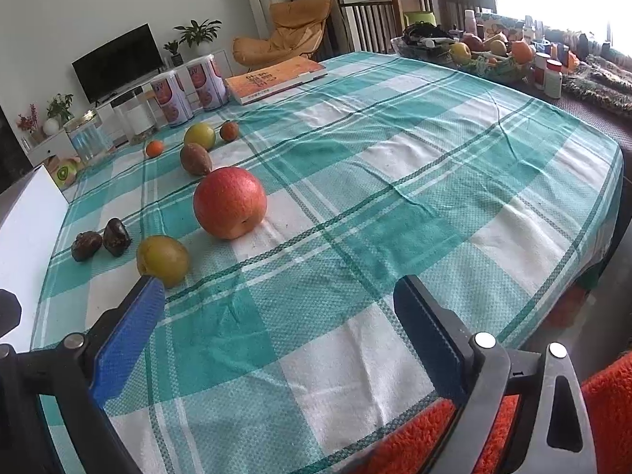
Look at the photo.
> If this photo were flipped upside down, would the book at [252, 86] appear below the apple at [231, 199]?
yes
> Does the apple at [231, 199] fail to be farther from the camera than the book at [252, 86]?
yes
